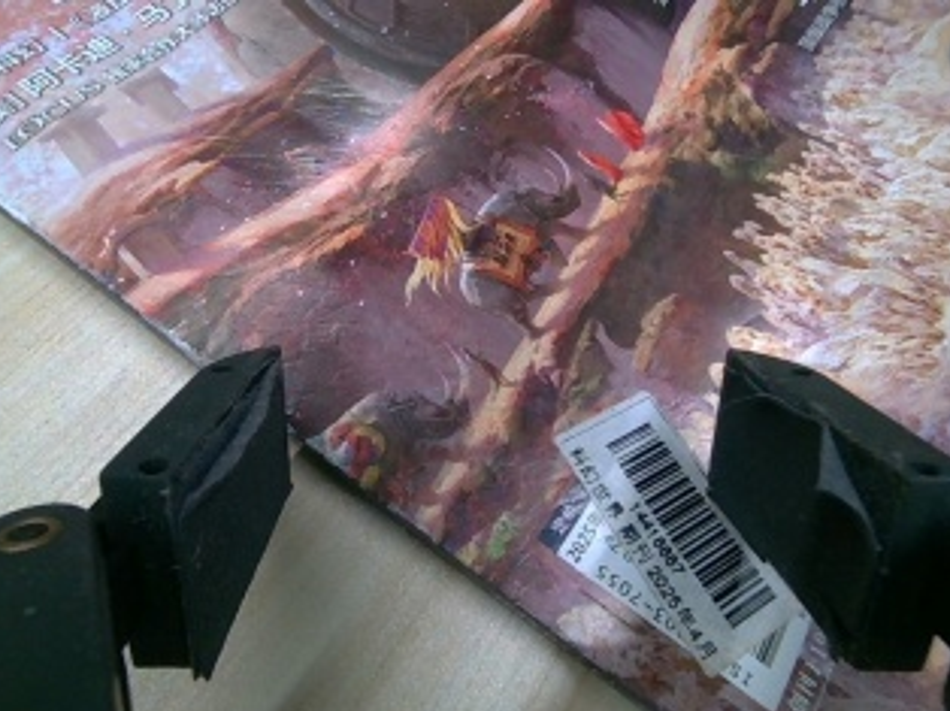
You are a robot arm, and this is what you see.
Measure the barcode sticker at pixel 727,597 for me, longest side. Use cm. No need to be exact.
4 cm

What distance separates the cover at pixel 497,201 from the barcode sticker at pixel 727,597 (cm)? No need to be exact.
8 cm

